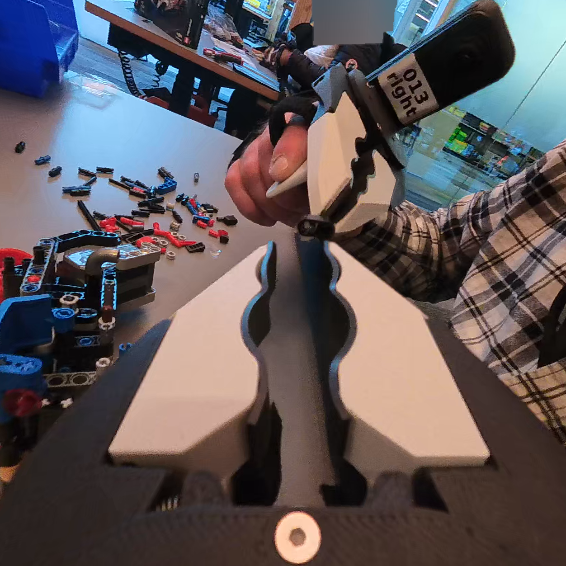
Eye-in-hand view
Q1. Straight-line distance, the surface at (129, 154) to the surface at (241, 492)? Round it.
A1. Just about 0.4m.

Q2. Camera distance of the surface at (119, 16)? Round it.
A2. I'd say 1.4m.

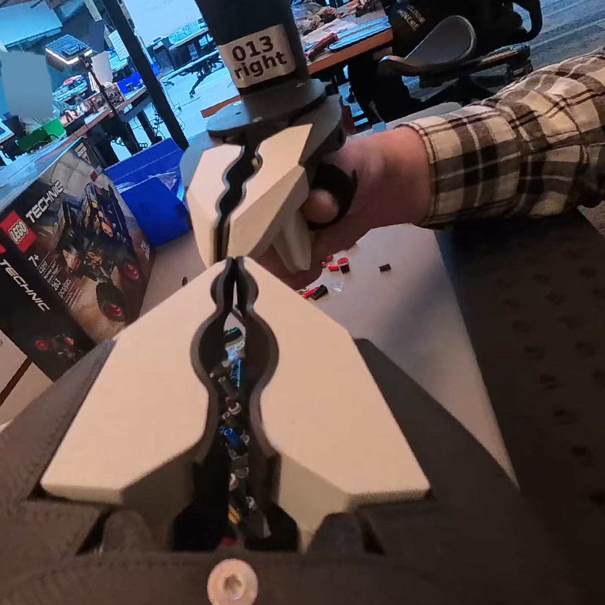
Q3. Straight-line distance, the surface at (545, 458) to the surface at (530, 237)? Round it.
A3. Just about 0.2m.

Q4. Camera distance of the surface at (142, 280)? Round it.
A4. I'd say 0.5m.

